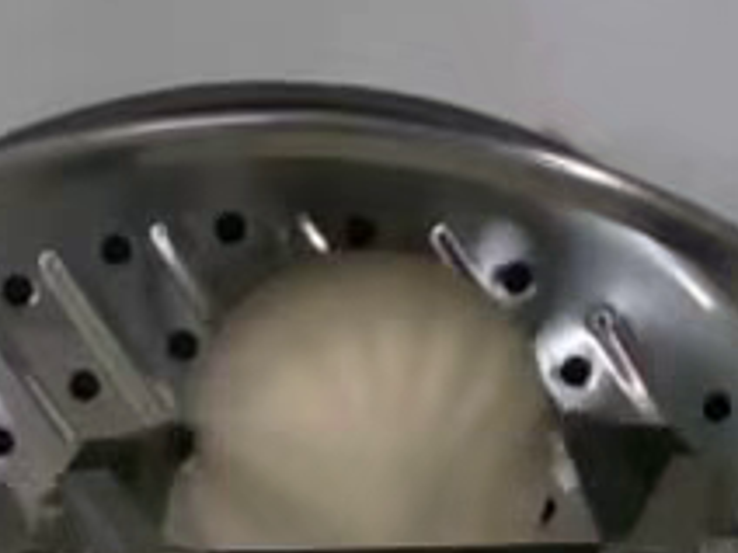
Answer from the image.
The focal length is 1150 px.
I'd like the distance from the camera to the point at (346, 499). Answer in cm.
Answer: 22.9
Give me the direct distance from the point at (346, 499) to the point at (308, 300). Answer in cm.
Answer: 4.1
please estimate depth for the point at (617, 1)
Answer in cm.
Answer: 38.8
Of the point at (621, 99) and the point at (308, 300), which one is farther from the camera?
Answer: point at (621, 99)
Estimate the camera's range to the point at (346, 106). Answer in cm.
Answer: 17.6
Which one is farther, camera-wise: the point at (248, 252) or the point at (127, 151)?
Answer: point at (248, 252)
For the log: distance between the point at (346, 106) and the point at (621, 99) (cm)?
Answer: 24.0
